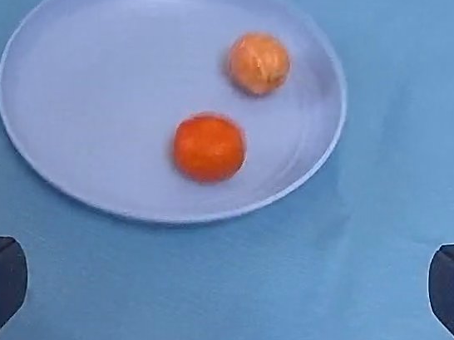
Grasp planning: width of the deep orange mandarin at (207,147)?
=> ~3.8 centimeters
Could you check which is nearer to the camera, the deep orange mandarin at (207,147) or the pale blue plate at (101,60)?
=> the deep orange mandarin
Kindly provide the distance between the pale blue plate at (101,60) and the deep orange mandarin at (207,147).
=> ~10.3 centimeters
